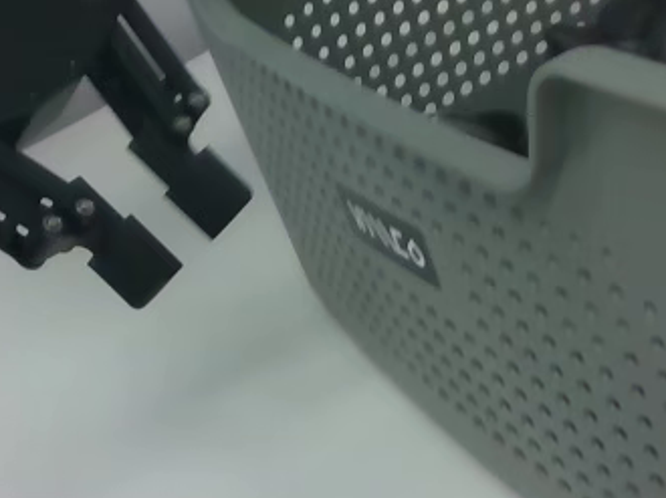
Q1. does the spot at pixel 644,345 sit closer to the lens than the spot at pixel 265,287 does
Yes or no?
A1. Yes

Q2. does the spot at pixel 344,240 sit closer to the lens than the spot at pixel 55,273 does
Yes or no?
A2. Yes

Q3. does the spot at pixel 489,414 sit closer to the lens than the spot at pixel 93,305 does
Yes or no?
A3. Yes

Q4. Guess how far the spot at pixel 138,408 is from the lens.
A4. 50.7 cm

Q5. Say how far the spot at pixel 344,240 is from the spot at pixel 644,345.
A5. 16.0 cm

